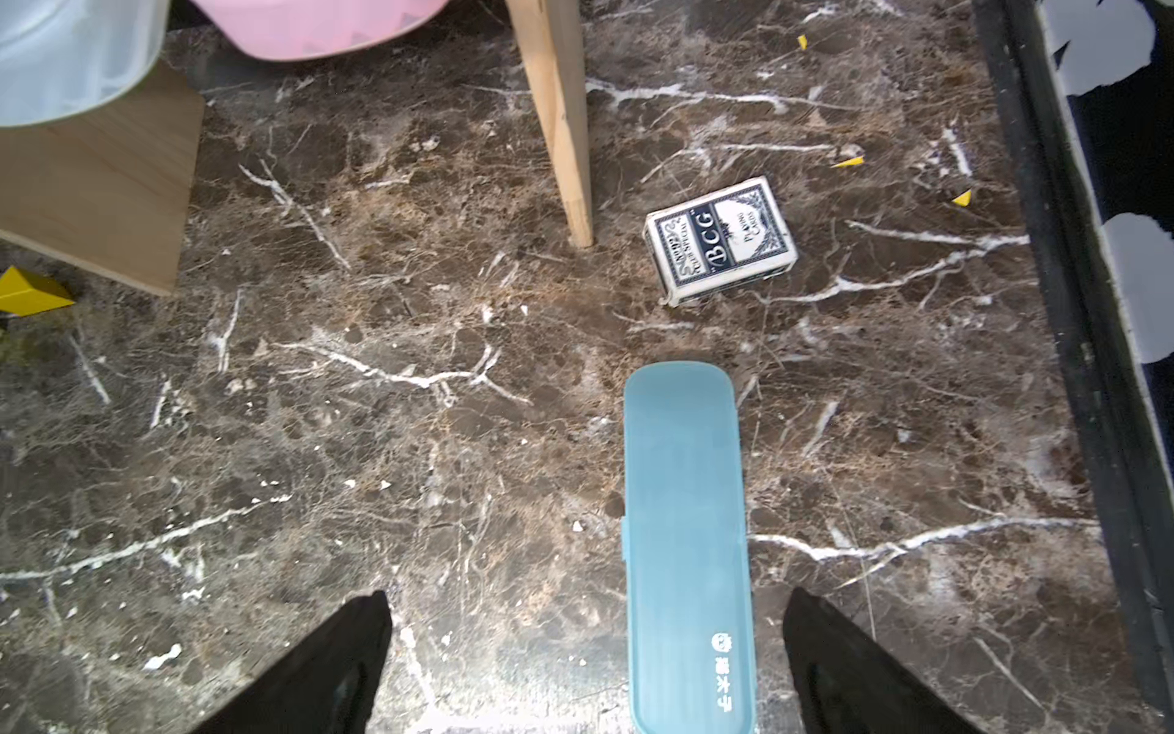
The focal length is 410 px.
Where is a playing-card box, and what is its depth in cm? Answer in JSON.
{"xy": [719, 238], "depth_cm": 29.4}
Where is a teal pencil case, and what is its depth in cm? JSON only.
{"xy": [686, 541], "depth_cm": 26.0}
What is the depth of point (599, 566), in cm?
27.9
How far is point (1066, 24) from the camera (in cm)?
35.0
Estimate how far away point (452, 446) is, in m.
0.309
